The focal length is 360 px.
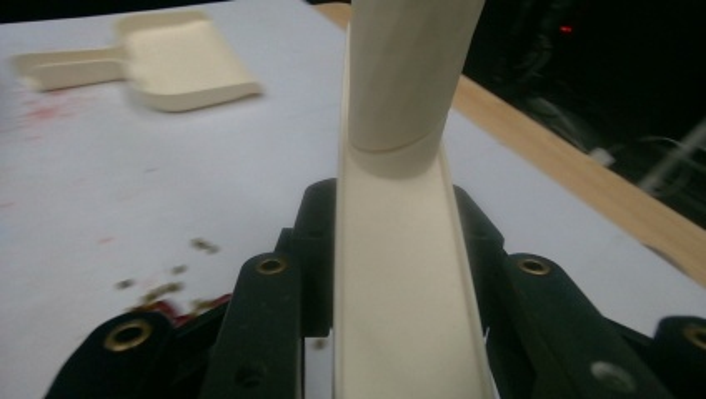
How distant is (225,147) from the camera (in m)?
0.285

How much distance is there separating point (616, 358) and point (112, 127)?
0.337 metres

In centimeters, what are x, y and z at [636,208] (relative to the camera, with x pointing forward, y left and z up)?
(31.9, -25.4, -0.7)

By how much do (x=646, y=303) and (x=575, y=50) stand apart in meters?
1.615

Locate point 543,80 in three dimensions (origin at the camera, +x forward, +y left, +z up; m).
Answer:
(1.654, -0.885, 0.554)

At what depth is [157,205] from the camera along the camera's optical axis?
0.782 feet

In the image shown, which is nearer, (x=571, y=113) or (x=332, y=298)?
(x=332, y=298)

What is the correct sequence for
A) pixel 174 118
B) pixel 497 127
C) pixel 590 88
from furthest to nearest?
pixel 590 88
pixel 497 127
pixel 174 118

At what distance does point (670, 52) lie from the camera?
3.954ft

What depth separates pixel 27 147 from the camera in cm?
26.1

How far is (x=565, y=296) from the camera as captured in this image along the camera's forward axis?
63 mm

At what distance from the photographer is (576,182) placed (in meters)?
0.333

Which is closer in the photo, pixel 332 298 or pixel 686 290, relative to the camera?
pixel 332 298

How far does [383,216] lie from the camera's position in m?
0.084

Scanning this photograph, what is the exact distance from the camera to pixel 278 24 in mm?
451

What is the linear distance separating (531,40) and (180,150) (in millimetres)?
1648

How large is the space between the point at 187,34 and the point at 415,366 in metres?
0.449
